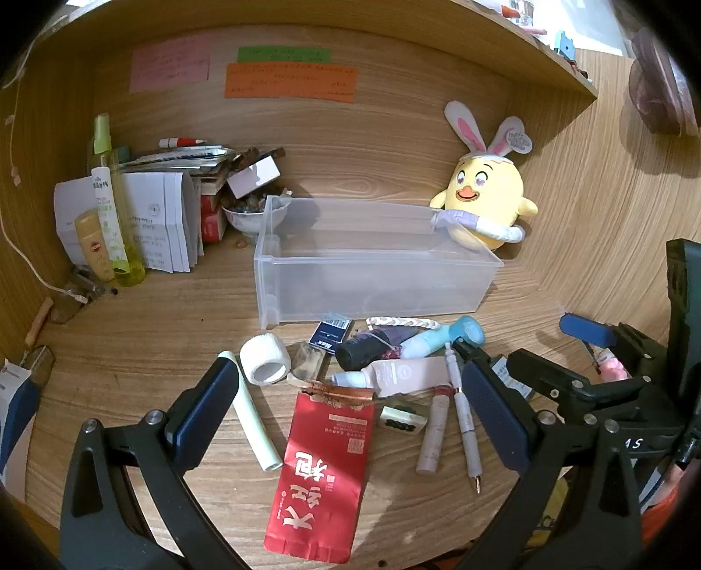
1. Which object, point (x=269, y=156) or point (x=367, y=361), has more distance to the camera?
Point (x=269, y=156)
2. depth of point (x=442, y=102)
About 38.8 cm
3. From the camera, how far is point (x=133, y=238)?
About 25.8 cm
